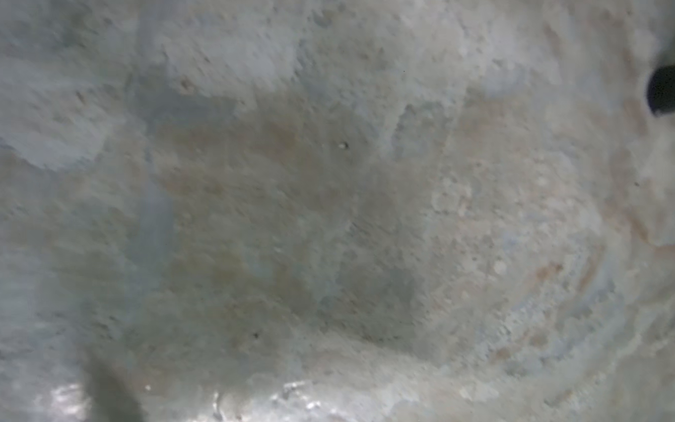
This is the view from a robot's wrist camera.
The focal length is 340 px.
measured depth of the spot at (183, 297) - 9 cm.
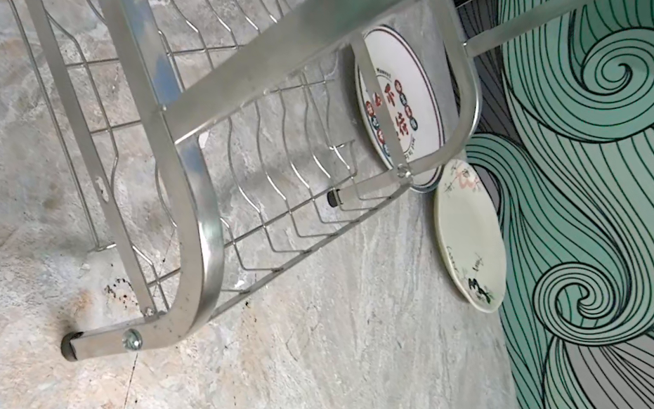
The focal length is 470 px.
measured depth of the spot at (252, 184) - 41 cm.
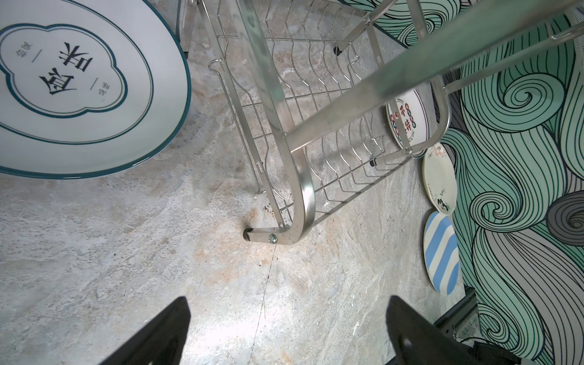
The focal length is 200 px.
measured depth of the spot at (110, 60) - 21 cm.
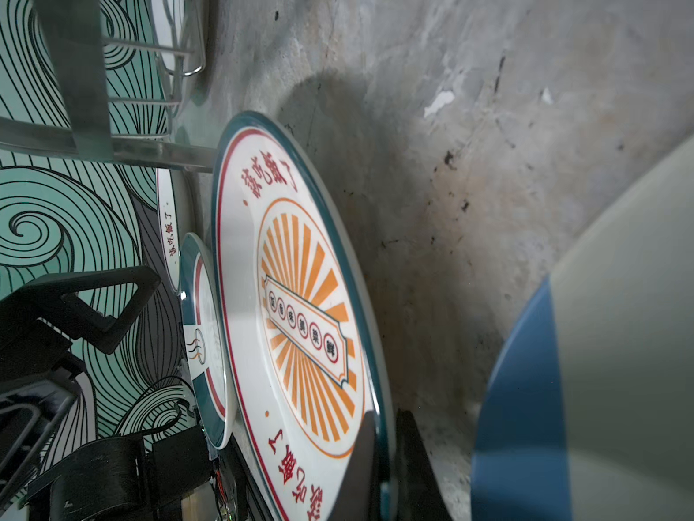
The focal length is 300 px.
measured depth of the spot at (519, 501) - 7 cm.
